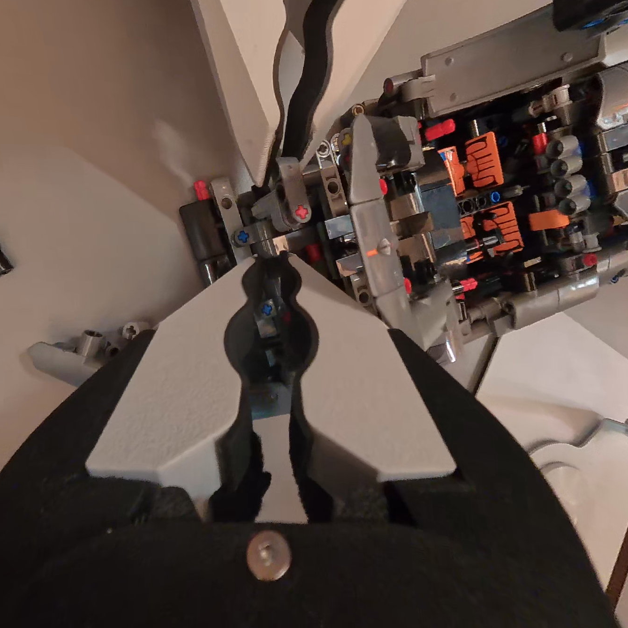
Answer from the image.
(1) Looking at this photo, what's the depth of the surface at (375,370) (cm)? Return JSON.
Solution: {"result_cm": 8.6}
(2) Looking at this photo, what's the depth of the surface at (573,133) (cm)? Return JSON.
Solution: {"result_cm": 16.2}
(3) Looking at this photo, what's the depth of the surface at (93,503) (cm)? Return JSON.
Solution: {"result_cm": 5.7}
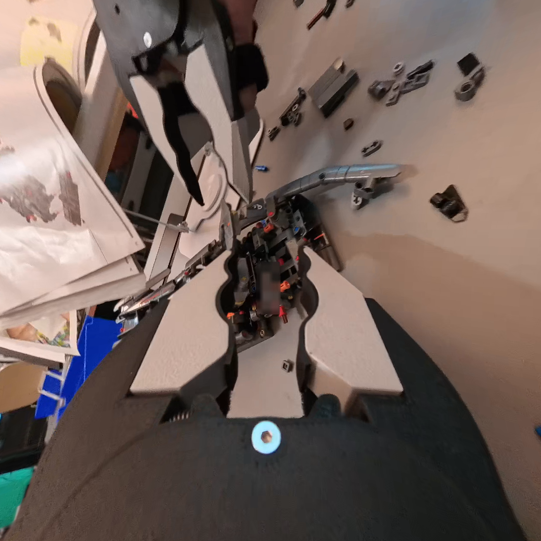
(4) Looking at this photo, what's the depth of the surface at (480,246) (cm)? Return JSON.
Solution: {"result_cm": 13.3}
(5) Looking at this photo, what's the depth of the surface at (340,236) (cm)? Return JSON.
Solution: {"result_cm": 20.1}
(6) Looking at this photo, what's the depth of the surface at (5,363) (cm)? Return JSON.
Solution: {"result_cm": 157.2}
